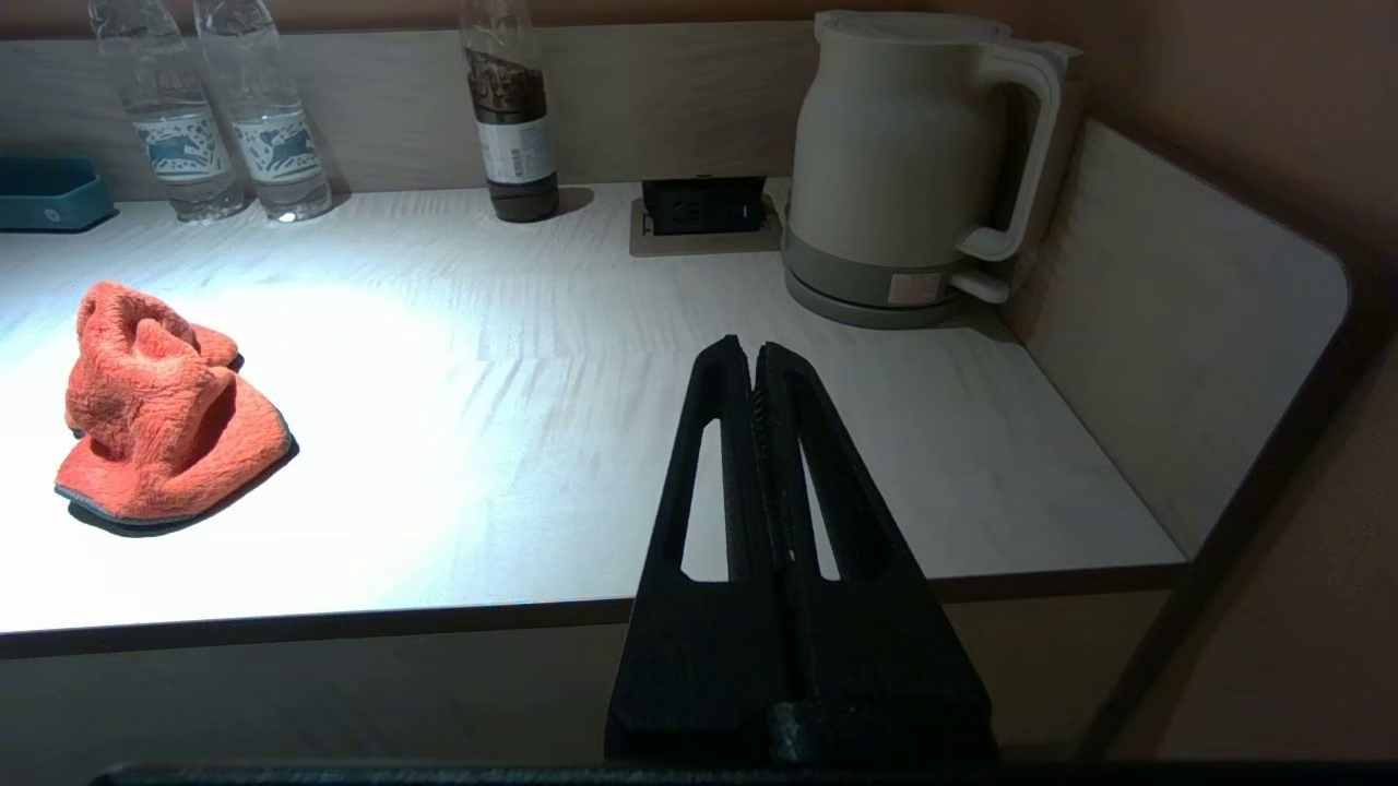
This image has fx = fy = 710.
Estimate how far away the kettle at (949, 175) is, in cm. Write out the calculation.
Actual size ≈ 16.3 cm
Endpoints: (795, 155), (1041, 187)
Size in the image = √((1041 − 795)² + (187 − 155)²) = 248 px
Distance = focal length × actual size ÷ size in the image = 710 × 16.3 ÷ 248 = 46.7 cm
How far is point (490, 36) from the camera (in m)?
0.577
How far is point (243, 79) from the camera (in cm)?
60.0
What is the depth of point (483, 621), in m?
0.328
